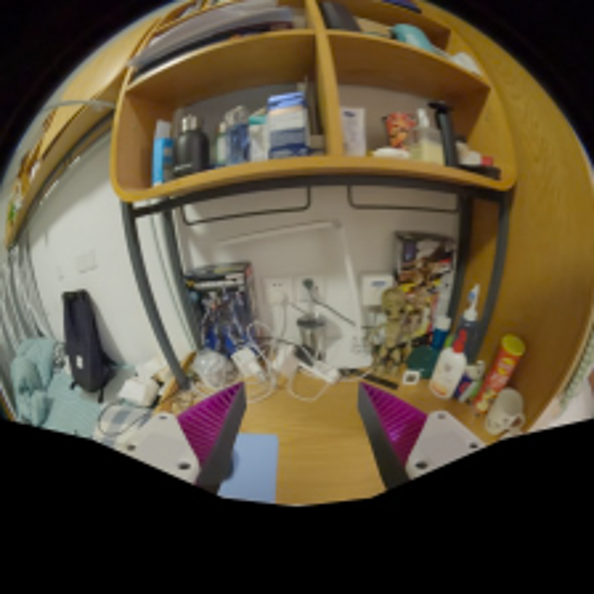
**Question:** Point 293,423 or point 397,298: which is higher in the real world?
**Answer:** point 397,298

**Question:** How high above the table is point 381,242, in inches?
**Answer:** 13.2

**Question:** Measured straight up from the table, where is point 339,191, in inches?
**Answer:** 19.0

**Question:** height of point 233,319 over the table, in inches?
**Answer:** 6.4

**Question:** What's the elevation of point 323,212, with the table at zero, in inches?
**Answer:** 16.8

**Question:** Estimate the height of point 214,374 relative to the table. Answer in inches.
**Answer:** 2.4

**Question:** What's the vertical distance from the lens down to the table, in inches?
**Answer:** 19.4

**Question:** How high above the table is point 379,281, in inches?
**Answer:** 9.3

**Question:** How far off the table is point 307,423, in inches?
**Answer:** 0.0

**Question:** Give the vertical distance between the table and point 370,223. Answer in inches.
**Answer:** 15.4

